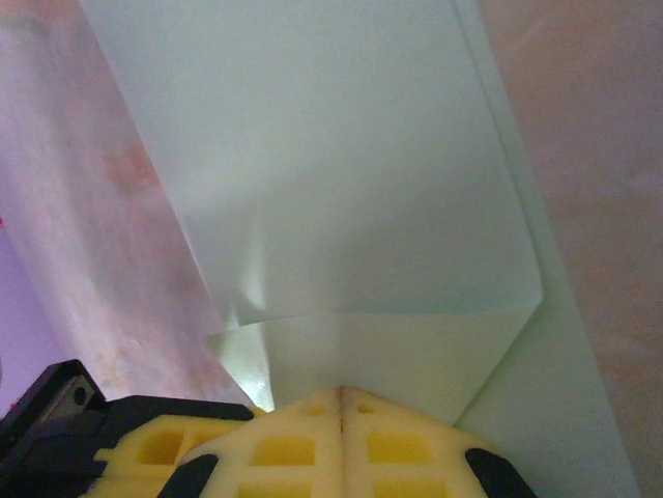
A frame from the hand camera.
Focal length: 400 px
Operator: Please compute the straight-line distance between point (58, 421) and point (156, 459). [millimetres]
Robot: approximately 31 millimeters
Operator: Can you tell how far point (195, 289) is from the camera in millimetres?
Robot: approximately 136 millimeters
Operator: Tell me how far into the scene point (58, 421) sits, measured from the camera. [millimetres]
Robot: approximately 110 millimeters
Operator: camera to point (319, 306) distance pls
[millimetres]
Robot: approximately 89 millimeters
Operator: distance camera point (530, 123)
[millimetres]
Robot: approximately 47 millimeters
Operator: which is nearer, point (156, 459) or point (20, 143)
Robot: point (156, 459)
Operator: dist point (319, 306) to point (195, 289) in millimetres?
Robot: approximately 64 millimeters
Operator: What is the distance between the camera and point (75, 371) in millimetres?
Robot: approximately 141 millimeters
